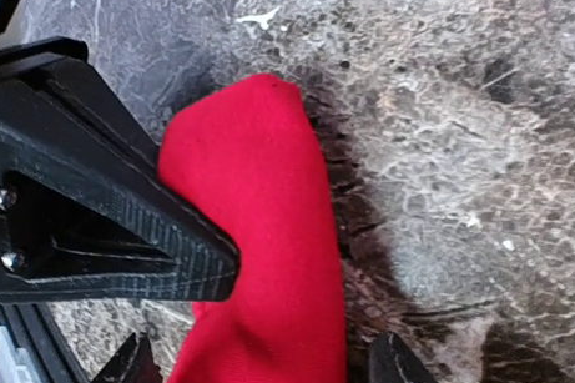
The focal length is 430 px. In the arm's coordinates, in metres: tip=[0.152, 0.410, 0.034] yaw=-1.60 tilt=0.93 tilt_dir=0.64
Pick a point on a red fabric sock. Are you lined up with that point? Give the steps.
Red fabric sock: at (260, 369)
Where the gripper would land, going straight down: (287, 338)
Error right in the picture ~ -0.006 m
Error up in the picture ~ -0.008 m
Picture right, in the arm's axes = (cos(yaw), sin(yaw)) = (cos(-1.60), sin(-1.60)) = (-0.029, -1.000)
Picture up, in the arm's axes = (-sin(yaw), cos(yaw)) = (1.000, -0.029)
Move = error right * picture right + error up * picture up = -0.006 * (-0.029, -1.000) + (-0.008) * (1.000, -0.029) = (-0.008, 0.006) m
Goal = tip + move = (0.152, 0.410) + (-0.008, 0.006) = (0.144, 0.416) m
Distance to move = sqrt((-0.008)**2 + 0.006**2) = 0.010 m
Lined up (within 0.02 m)? 0.010 < 0.02, so yes
